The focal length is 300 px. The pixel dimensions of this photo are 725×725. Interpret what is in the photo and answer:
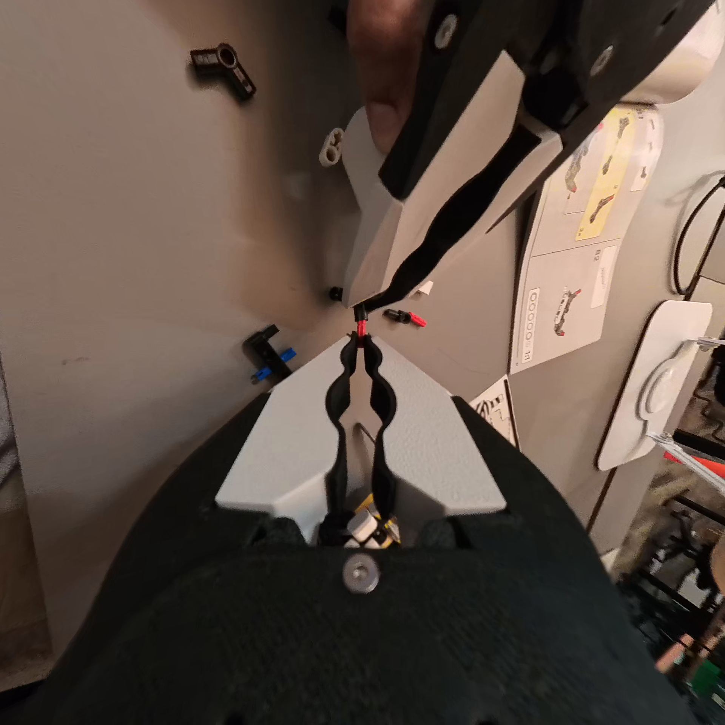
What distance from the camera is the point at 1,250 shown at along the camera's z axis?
10.9 centimetres

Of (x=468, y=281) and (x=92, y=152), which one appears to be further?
(x=468, y=281)

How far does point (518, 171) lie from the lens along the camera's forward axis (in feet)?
0.364

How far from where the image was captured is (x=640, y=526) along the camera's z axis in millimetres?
3076

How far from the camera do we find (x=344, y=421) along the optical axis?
200mm

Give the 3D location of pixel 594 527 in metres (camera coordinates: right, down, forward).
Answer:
(0.356, 0.253, 0.468)

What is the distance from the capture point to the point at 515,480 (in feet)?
0.226

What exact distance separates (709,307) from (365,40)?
551mm

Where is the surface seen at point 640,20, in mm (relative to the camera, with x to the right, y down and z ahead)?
(72, -89, 79)

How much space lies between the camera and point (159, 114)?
11.7 cm

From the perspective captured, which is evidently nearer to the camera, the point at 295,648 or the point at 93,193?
the point at 295,648

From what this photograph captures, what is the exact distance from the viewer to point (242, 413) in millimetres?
87

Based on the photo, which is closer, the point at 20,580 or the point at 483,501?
the point at 483,501

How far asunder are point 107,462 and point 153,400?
0.036 metres

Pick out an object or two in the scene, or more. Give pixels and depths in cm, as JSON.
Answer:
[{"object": "black connector", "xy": [360, 313], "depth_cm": 15.2}, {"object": "instruction booklet", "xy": [569, 282], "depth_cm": 25.6}]

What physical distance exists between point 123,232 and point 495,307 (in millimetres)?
225

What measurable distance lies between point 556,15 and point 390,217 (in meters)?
0.058

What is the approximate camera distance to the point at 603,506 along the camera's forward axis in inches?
17.96
